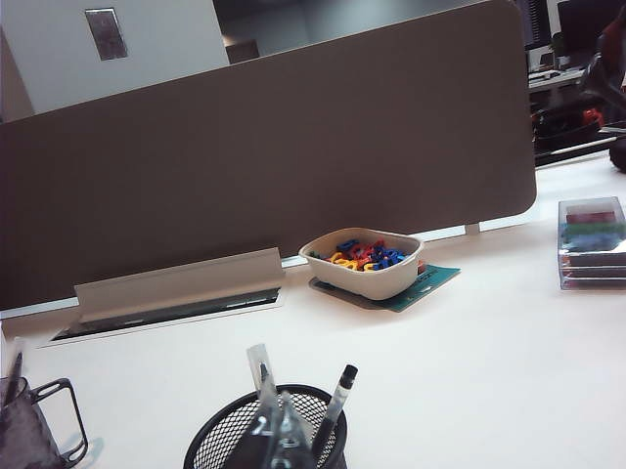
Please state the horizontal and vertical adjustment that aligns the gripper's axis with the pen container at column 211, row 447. Left by 5.5 centimeters, then down by 16.0 centimeters.
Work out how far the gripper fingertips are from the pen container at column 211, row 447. Roughly 19.3 centimeters.
